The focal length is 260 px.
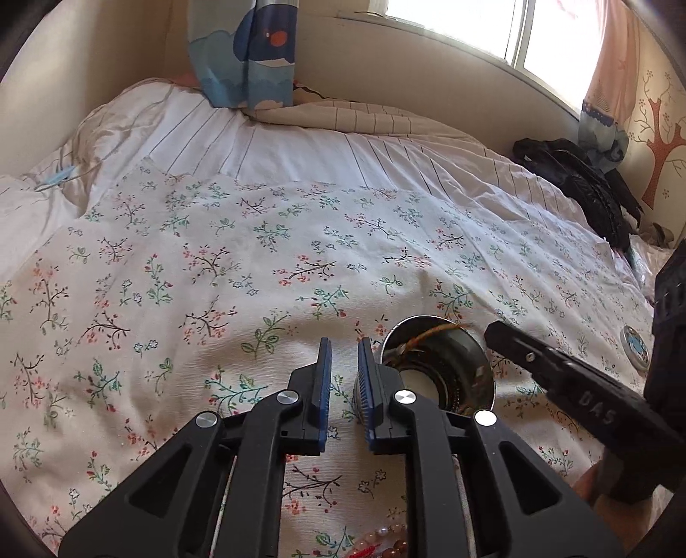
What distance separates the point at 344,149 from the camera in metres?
0.557

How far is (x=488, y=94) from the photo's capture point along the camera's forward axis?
0.723 metres

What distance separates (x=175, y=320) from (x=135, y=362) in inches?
2.18

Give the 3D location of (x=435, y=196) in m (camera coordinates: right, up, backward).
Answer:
(0.193, 0.170, -0.496)

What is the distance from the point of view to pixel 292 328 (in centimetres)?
19.7

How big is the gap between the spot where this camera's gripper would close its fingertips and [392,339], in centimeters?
6.2

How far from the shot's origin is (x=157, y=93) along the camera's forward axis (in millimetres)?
406

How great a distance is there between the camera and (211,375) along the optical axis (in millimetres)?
165

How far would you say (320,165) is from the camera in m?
0.489

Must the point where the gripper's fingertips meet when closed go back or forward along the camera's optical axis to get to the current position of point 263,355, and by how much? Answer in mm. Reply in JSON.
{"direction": "forward", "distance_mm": 52}

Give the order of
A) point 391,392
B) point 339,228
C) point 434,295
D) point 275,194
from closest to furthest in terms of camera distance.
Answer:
1. point 391,392
2. point 434,295
3. point 339,228
4. point 275,194

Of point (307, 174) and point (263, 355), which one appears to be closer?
point (263, 355)

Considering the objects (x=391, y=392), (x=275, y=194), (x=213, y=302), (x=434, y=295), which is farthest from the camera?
(x=275, y=194)

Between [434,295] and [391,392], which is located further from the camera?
[434,295]

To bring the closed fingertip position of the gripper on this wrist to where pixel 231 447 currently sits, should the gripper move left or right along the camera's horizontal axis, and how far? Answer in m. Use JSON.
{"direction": "left", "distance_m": 0.031}

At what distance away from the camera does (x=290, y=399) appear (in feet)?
0.250

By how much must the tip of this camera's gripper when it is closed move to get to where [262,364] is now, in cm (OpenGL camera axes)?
(-5.7, -2.7, -4.9)

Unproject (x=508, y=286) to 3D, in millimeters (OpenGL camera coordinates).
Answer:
(206, -8, -277)

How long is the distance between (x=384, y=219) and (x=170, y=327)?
1.011 ft

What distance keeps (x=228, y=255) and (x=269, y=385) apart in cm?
15.8

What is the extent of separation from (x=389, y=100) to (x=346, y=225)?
718 millimetres

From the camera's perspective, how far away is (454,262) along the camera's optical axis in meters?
0.314

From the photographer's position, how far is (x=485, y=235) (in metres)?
0.371

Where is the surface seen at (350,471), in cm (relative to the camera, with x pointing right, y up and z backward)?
(0.6, -12.5, -14.0)

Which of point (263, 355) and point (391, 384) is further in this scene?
point (263, 355)

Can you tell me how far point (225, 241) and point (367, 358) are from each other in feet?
0.809
